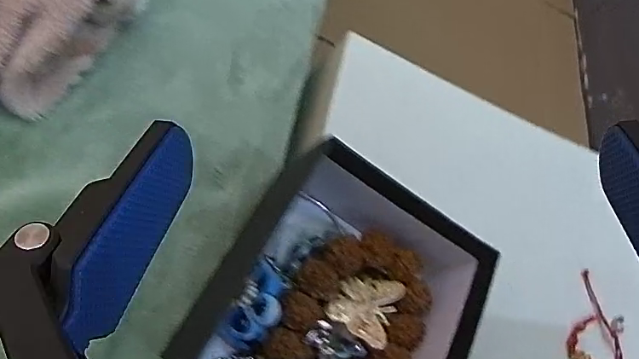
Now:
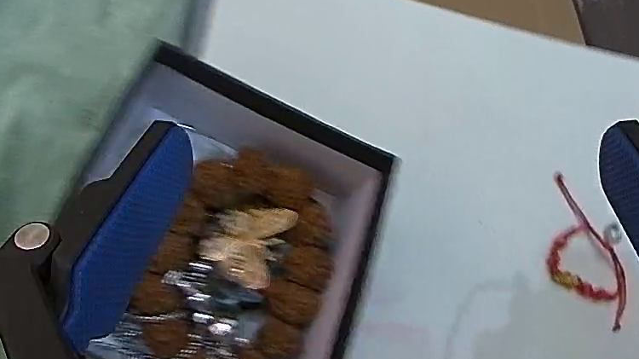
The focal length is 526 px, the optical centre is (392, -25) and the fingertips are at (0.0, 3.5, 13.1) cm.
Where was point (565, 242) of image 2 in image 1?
[583, 327]
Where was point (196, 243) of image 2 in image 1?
[324, 305]
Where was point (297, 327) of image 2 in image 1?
out of view
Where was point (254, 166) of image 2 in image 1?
[381, 246]
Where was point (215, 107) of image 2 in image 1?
[354, 191]
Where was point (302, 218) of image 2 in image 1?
[410, 291]
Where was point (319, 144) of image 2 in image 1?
[433, 231]
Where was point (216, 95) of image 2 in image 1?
[356, 179]
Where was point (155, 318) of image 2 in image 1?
out of view
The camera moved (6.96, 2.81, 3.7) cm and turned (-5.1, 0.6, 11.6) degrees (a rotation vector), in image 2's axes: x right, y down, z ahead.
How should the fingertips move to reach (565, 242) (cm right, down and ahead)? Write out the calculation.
Same point in image 1: (583, 327)
Lens distortion: too large to triangulate
Depth ≈ 26.7 cm
Right of the camera ≈ 10.1 cm
Down from the camera ≈ 15.6 cm
From the fingertips = (right, down, depth) − fingertips = (10.1, 15.6, 26.7) − (0.0, 3.5, 13.1) = (10.1, 12.1, 13.6) cm
Between the fingers? no
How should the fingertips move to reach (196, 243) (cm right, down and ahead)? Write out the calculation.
Same point in image 1: (324, 305)
Lens distortion: too large to triangulate
Depth ≈ 16.7 cm
Right of the camera ≈ -7.3 cm
Down from the camera ≈ 9.9 cm
From the fingertips = (right, down, depth) − fingertips = (-7.3, 9.9, 16.7) − (0.0, 3.5, 13.1) = (-7.3, 6.4, 3.6) cm
Between the fingers? no
